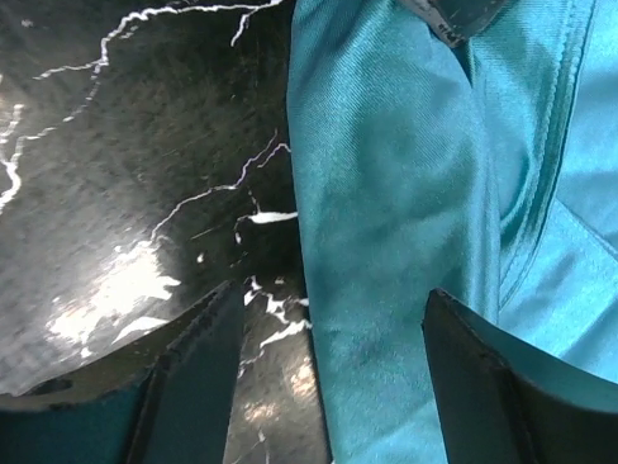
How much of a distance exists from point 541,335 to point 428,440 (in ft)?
0.200

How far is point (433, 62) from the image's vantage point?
0.464ft

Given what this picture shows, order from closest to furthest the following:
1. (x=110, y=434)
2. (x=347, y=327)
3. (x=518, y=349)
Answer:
(x=110, y=434) → (x=518, y=349) → (x=347, y=327)

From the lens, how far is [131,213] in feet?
0.527

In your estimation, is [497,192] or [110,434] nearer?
[110,434]

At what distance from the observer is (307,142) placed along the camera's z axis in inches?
5.83

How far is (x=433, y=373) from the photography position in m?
0.133

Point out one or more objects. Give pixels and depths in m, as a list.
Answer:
- napkin [391, 242]: 0.157 m

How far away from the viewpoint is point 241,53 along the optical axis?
0.509 feet

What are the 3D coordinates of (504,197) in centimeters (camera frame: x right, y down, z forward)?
(6.9, -1.2, 17.1)

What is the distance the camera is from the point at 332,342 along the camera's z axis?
0.557 feet

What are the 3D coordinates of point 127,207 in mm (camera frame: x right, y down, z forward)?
(-57, -8, 160)

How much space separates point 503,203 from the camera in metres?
0.171

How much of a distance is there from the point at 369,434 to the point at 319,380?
0.026m

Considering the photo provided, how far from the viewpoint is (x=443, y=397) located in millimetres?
121

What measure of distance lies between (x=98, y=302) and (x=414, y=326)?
0.105 metres

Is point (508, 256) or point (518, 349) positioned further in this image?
point (508, 256)

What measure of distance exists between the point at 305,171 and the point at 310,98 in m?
0.022
